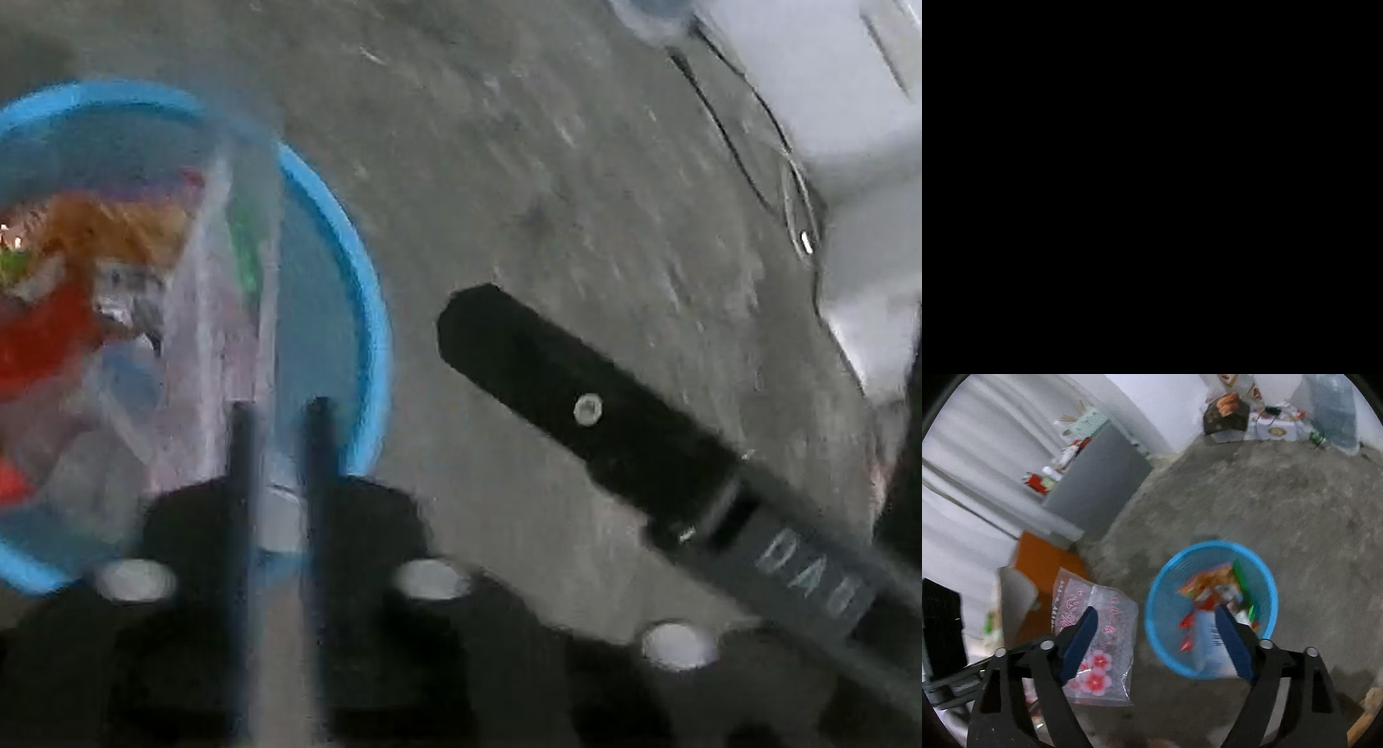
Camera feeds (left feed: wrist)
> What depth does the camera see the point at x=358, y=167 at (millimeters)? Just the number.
688
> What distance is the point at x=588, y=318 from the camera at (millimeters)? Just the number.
859
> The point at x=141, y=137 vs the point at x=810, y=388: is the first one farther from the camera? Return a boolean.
False
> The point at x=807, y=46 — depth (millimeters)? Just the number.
1180
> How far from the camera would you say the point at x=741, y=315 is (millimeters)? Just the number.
1088
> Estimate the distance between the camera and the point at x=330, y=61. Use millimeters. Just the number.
689
